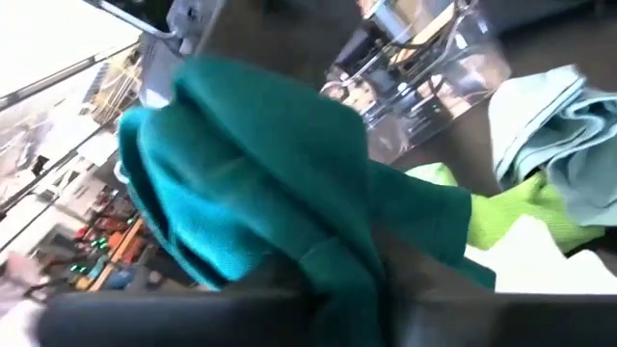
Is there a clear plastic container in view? Yes, there is one.
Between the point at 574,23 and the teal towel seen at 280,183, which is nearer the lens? teal towel seen at 280,183
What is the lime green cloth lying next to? It is next to a pale blue-grey cloth and a white cloth.
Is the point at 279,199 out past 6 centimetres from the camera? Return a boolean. true
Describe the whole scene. A teal cloth is bunched up close to the camera, above a dark surface with other cloths in lime green, pale blue-grey and white. A clear plastic bin holding assorted items sits beyond them. The tilted background on the left shows a bright, cluttered room that looks like a workshop or lab.
